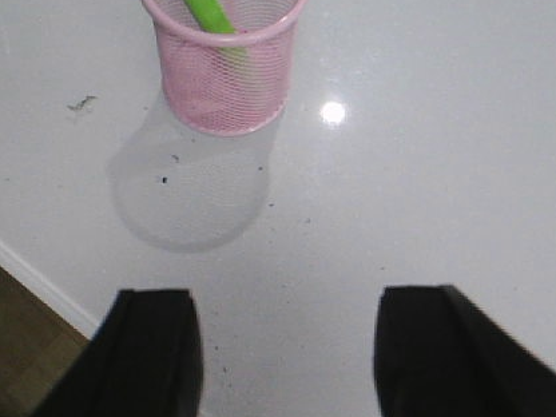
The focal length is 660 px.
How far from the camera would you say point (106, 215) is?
37.7cm

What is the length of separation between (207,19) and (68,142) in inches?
4.58

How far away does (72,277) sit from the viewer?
0.362m

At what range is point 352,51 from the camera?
434 mm

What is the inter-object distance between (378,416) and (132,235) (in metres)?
0.163

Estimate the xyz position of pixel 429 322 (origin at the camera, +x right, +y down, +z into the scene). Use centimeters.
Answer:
(2.4, 1.8, 10.6)

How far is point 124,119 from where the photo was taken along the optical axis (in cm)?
40.3

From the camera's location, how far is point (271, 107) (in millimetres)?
400

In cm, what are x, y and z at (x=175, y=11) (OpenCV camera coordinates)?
(-5.7, -11.0, 35.9)

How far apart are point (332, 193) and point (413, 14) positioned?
152 mm

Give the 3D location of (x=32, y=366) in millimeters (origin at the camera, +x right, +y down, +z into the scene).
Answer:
(-387, 248, 1063)

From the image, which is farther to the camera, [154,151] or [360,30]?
[360,30]

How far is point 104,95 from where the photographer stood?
0.409m

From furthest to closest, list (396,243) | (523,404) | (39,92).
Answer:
(39,92) → (396,243) → (523,404)

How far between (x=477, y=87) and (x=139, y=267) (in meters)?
0.244

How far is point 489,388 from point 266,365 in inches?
10.59

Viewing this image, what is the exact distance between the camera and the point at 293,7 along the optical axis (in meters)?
0.319

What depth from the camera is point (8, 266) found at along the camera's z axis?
0.364 m

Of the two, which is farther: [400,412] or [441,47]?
[441,47]

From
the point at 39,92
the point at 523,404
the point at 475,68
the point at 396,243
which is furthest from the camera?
the point at 475,68

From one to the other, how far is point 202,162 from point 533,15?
25.6cm

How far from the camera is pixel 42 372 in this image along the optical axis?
1060mm

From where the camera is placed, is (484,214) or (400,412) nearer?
(400,412)
